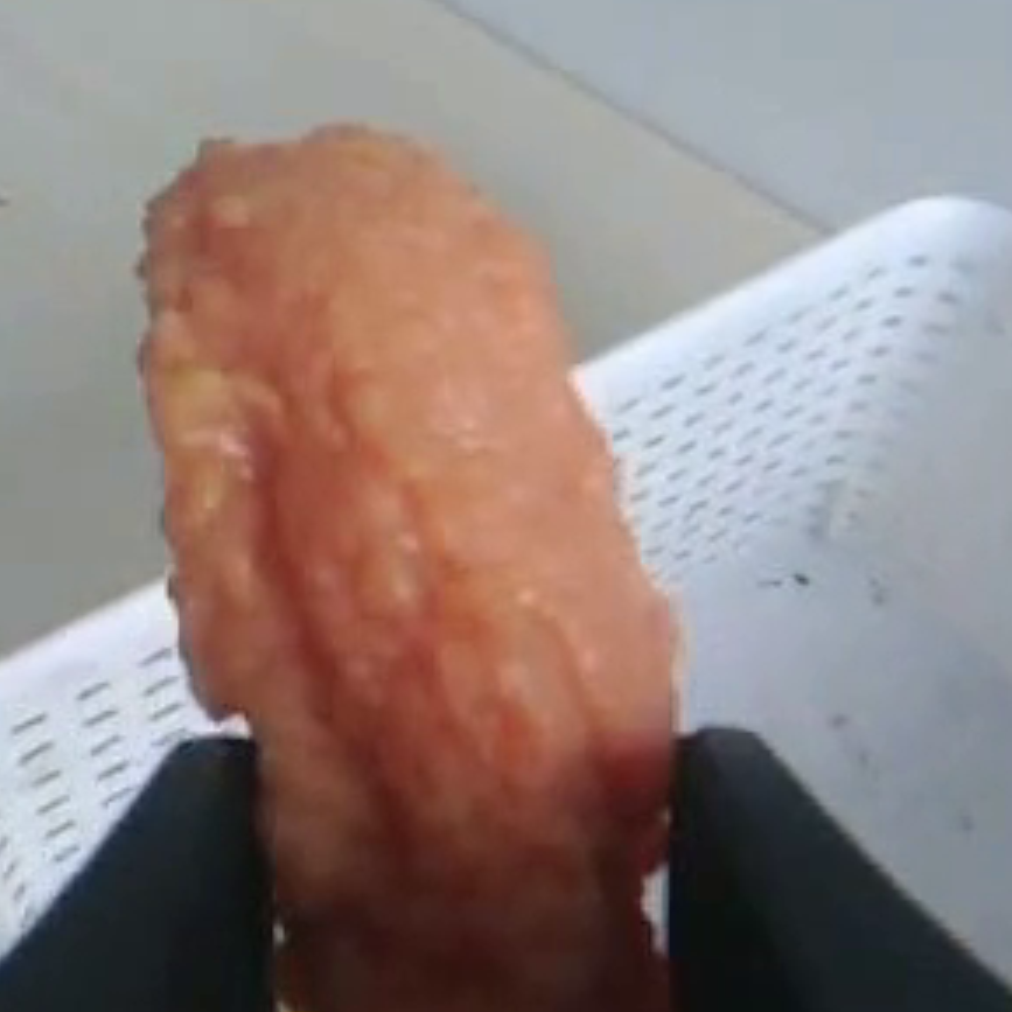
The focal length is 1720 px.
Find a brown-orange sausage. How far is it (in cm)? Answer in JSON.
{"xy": [414, 562], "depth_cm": 10.5}
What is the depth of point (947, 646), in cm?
34.9
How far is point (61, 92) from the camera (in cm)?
43.6
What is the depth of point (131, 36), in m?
0.452
